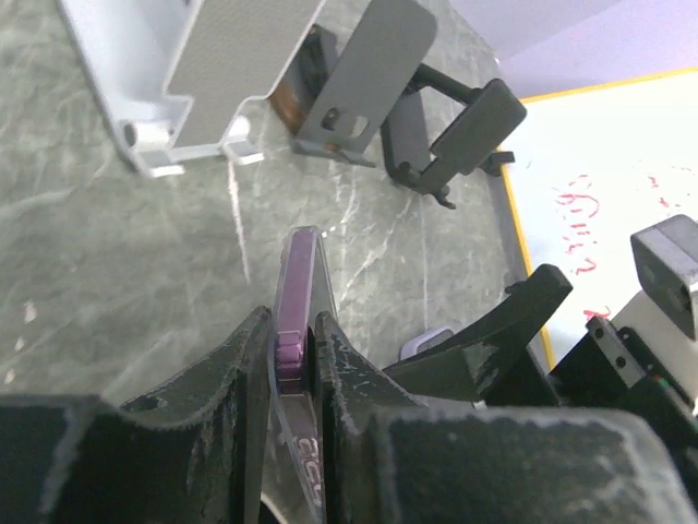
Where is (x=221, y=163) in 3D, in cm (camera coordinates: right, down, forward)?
(-6.5, -5.1, 23.8)

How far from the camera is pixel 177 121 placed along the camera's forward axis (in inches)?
7.39

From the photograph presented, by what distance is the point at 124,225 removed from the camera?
18.5cm

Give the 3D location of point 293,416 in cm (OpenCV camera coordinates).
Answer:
(-1.6, 4.3, 13.1)

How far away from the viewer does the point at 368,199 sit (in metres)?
0.346

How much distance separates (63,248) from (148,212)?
41mm

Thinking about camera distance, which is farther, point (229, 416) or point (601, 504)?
point (229, 416)

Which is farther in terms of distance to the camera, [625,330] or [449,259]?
[449,259]

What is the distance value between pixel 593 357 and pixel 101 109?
269 millimetres

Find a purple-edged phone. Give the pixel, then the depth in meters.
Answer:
[300,262], 0.153 meters

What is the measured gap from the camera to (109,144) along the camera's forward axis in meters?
0.188

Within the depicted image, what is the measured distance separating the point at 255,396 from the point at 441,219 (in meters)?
0.370

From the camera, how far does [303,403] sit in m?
0.128

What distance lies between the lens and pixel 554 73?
2.558 feet

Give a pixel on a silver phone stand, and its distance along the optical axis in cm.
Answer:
(224, 78), 18.4 cm

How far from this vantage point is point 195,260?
210 millimetres

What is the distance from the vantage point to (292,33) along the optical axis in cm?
19.3

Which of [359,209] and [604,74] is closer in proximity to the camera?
[359,209]

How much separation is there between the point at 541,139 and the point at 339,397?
565 mm
